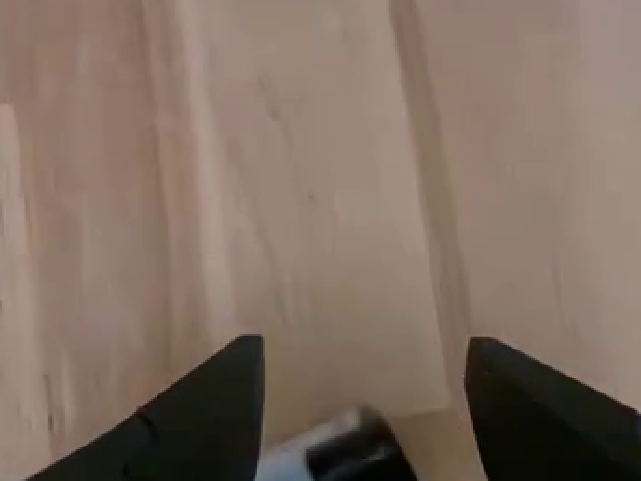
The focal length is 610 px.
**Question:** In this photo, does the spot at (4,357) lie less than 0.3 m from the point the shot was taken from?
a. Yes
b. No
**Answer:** a.

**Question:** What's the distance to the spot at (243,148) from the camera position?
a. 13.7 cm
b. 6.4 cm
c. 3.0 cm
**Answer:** a.

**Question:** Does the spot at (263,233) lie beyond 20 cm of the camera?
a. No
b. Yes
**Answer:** a.

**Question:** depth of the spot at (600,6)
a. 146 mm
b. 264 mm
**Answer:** a.

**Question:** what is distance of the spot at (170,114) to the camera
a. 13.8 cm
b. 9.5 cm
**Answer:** a.

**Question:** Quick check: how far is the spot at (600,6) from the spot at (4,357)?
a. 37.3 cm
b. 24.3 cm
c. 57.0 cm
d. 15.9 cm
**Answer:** d.

